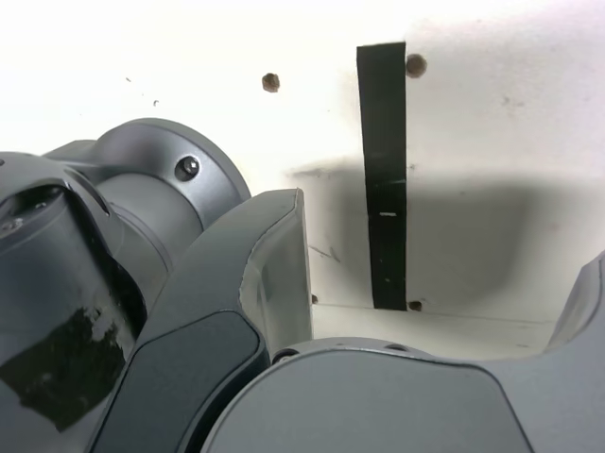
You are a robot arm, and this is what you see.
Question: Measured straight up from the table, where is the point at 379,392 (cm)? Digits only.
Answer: 13.7

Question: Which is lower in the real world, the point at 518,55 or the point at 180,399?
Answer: point at 518,55

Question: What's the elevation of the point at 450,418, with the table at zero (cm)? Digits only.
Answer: 13.9

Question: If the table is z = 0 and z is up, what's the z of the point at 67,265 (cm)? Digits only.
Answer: 9.8

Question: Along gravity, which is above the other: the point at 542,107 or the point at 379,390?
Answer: point at 379,390

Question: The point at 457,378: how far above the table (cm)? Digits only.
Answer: 13.3

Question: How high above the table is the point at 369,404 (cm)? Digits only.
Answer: 13.9

